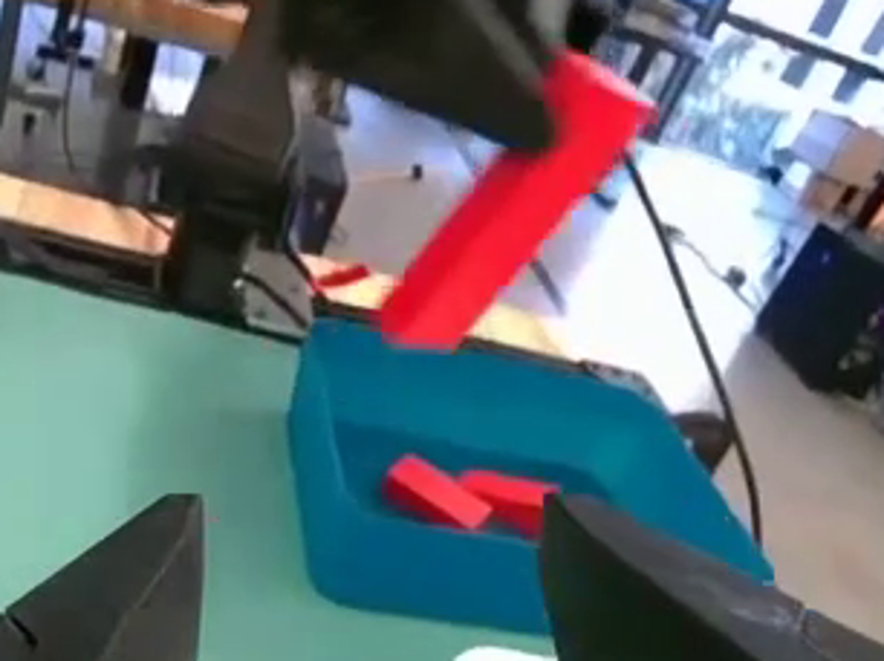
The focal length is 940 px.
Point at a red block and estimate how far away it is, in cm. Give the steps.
Location: (423, 492)
Opposite edges: (390, 471), (481, 526)
Size in the image = √((481 - 390)² + (526 - 471)²) = 106 px
Real size ≈ 6.3 cm
Depth = focal length × real size / size in the image = 940 × 6.3 / 106 = 55.9 cm
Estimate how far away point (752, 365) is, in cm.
323.3
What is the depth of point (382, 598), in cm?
47.2
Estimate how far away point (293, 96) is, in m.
0.579
